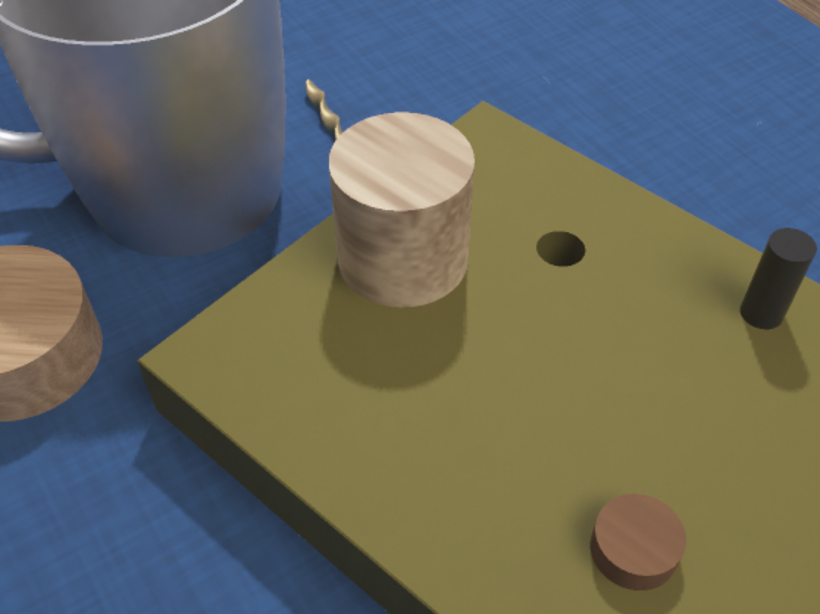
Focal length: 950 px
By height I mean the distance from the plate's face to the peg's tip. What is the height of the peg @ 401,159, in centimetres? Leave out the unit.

3.8

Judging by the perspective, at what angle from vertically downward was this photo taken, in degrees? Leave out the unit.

40

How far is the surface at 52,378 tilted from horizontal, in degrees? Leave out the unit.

90

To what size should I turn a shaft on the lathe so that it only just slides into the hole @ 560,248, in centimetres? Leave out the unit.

1.4

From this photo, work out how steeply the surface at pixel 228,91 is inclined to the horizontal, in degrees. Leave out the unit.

88

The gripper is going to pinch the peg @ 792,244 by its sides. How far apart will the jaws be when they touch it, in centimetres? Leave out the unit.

1.2

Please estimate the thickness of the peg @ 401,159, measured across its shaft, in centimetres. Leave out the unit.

3.8

